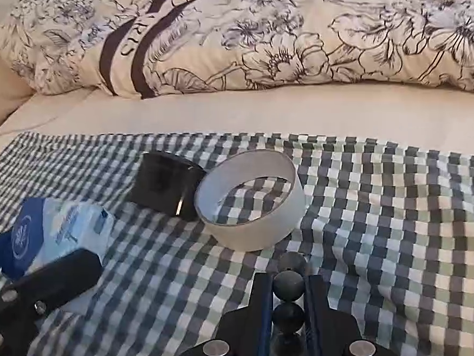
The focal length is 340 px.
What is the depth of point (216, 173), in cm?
27.4
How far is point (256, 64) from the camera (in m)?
0.389
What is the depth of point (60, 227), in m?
0.131
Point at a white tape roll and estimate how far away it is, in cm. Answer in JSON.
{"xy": [255, 237], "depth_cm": 23.6}
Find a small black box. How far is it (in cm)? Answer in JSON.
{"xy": [163, 183], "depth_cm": 27.1}
